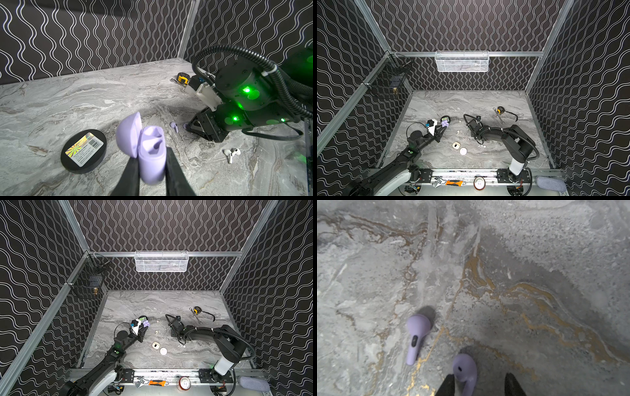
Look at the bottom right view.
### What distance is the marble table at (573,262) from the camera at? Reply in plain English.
I'd say 0.108m.

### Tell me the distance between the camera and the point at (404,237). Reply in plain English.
Around 0.122m.

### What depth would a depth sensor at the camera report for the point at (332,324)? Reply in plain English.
The depth is 0.118m.

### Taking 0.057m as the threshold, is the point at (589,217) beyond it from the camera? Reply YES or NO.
YES

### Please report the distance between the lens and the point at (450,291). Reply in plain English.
Somewhere near 0.113m.

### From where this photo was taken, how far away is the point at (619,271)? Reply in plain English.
It's roughly 0.104m from the lens.

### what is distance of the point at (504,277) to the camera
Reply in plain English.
0.111m, roughly.

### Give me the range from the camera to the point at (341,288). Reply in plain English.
0.121m.

